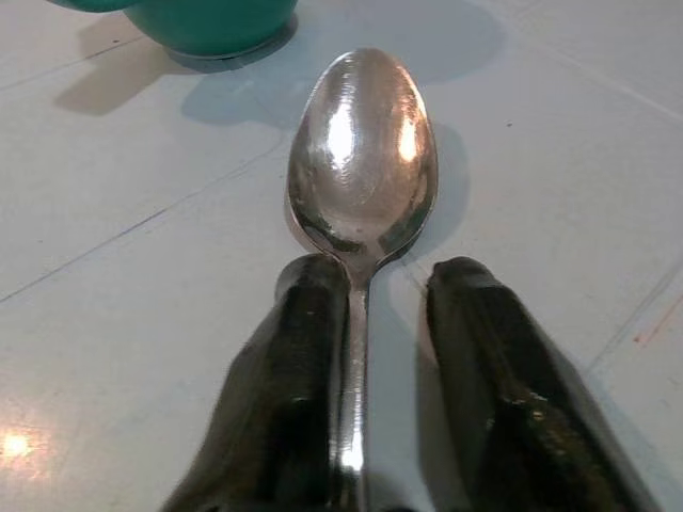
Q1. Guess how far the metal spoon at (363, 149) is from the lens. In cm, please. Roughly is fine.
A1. 12cm

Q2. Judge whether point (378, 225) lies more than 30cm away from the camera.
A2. no

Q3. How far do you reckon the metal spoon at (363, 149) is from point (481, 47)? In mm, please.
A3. 97mm

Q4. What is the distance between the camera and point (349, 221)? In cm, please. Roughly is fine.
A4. 12cm

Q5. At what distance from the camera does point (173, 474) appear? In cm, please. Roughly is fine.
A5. 9cm

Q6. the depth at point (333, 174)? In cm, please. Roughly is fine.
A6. 12cm

